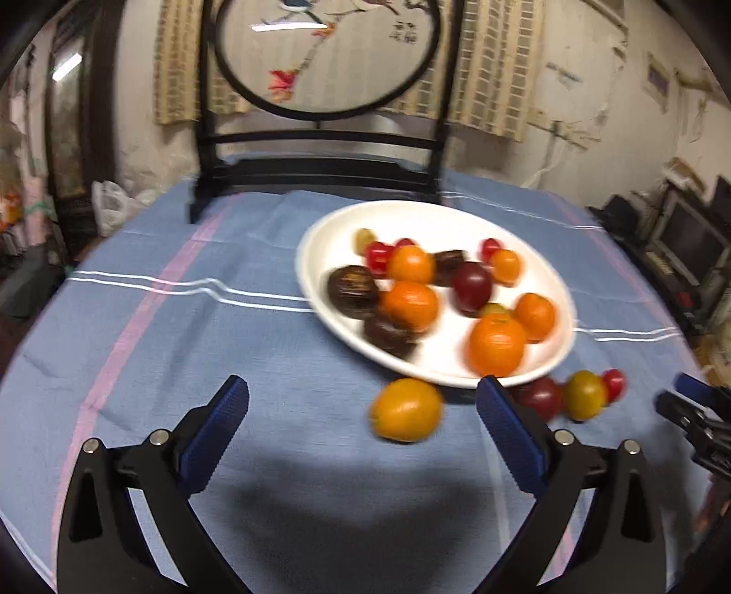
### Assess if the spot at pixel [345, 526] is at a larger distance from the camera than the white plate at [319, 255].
no

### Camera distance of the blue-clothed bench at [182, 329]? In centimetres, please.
The blue-clothed bench at [182, 329] sits about 19.2 centimetres away.

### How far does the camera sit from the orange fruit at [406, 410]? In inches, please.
Its depth is about 5.4 inches.

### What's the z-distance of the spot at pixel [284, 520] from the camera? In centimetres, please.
That's 11.0 centimetres.

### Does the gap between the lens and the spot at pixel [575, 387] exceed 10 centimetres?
yes

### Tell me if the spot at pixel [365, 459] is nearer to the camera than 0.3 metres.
yes

